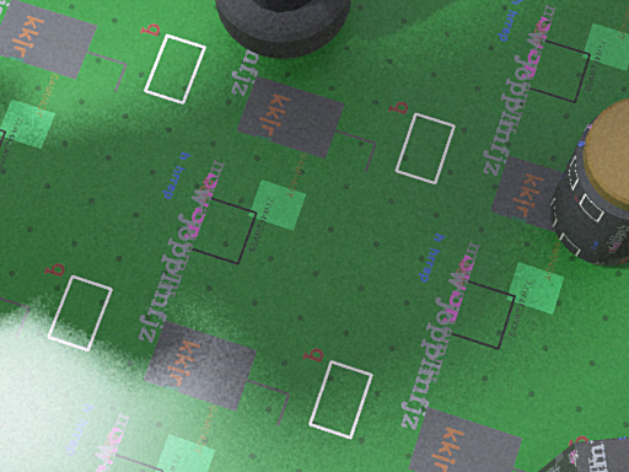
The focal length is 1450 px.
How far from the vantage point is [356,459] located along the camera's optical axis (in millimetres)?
872

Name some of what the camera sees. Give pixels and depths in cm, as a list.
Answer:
- jar [625,181]: 78.2 cm

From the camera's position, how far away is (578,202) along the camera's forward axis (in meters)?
0.825

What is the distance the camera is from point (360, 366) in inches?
34.92

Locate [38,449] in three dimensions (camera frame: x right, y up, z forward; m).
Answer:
(-0.166, -0.129, 0.877)

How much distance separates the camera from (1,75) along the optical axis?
941 mm

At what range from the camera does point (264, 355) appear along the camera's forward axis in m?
0.890

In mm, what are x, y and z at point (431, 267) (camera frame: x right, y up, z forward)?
(73, -20, 903)

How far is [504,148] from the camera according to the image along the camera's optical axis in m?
0.922

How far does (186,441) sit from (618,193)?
0.984ft

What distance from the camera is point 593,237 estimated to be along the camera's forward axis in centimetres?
84.8

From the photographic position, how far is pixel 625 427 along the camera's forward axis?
87.4 centimetres
